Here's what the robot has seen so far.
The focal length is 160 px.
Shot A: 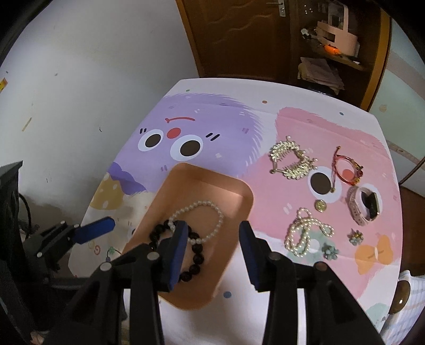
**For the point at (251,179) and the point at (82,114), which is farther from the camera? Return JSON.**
{"answer": "point at (82,114)"}

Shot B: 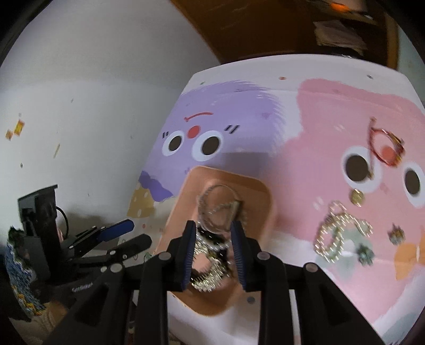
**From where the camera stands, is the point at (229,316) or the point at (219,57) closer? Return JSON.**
{"answer": "point at (229,316)"}

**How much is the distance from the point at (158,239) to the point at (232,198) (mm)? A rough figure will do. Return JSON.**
{"answer_mm": 163}

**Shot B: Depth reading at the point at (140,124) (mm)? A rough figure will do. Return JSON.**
{"answer_mm": 809}

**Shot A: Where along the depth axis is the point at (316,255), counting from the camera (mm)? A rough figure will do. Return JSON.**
{"answer_mm": 179}

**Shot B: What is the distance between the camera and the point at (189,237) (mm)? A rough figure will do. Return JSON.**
{"answer_mm": 99}

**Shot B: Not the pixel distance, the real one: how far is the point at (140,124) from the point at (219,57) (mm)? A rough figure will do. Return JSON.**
{"answer_mm": 1075}

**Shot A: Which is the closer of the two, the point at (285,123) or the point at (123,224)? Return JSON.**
{"answer": "point at (123,224)"}

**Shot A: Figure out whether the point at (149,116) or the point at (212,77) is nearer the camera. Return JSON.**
{"answer": "point at (149,116)"}

